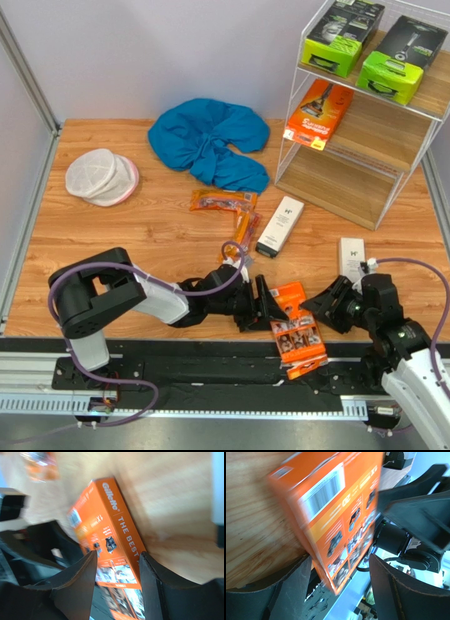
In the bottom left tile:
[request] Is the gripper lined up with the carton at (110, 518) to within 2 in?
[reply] yes
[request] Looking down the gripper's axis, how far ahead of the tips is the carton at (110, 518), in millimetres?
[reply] 23 mm
